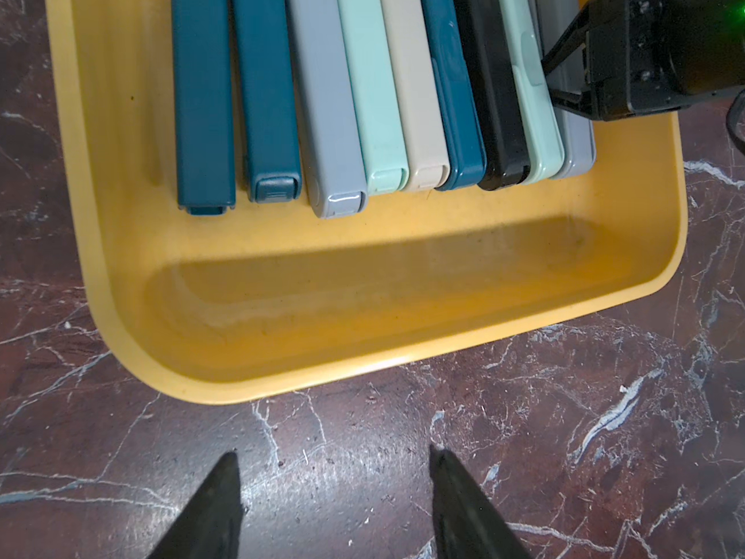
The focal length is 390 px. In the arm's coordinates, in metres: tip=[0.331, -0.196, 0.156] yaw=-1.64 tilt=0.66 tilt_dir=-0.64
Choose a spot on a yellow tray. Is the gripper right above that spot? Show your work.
Yellow tray: at (262, 301)
Spot straight below the gripper: (272, 393)
Offset right in the picture ≈ 0.010 m, ignoring height (the point only appears left of the landing spot because of the viewpoint)
Offset up in the picture ≈ 0.032 m
Picture right, in the arm's axes = (cos(yaw), sin(yaw)) = (cos(-1.64), sin(-1.64)) = (-0.069, -0.998)
Picture up, in the arm's axes = (-sin(yaw), cos(yaw)) = (0.998, -0.069)
Move = offset right × picture right + offset up × picture up = 0.010 × (-0.069, -0.998) + 0.032 × (0.998, -0.069) = (0.031, -0.012) m
New position = tip + move = (0.331, -0.196) + (0.031, -0.012) = (0.362, -0.208) m
Length of the move = √(0.031² + (-0.012)²) = 0.033 m
Lined up (within 0.02 m)? 0.033 ≥ 0.02, so no
